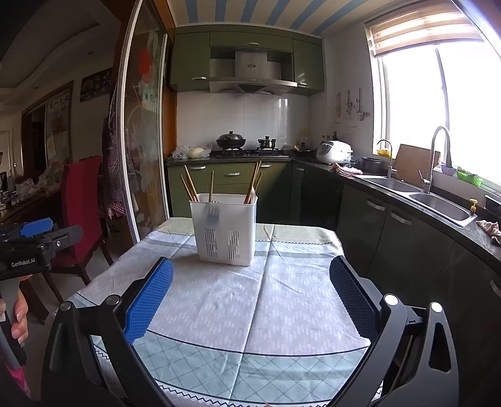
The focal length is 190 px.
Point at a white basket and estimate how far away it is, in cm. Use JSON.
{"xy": [223, 224], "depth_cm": 40.1}
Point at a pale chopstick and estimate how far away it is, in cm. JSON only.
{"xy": [193, 191], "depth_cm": 40.7}
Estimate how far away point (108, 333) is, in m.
0.04
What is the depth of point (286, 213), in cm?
211.2
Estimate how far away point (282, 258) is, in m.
0.46
